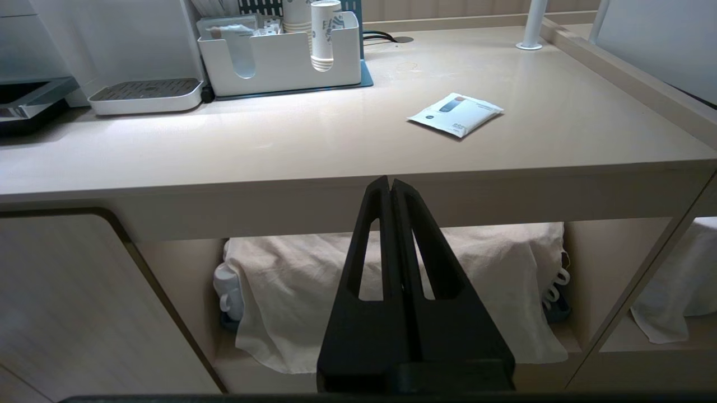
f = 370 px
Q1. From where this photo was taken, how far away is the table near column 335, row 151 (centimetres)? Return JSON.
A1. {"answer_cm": 50.7}

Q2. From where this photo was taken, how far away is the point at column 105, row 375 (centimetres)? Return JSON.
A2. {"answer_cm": 77.6}

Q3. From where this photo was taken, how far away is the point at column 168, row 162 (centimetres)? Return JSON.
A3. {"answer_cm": 50.9}

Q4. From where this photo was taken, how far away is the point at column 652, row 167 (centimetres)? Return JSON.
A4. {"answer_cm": 45.8}

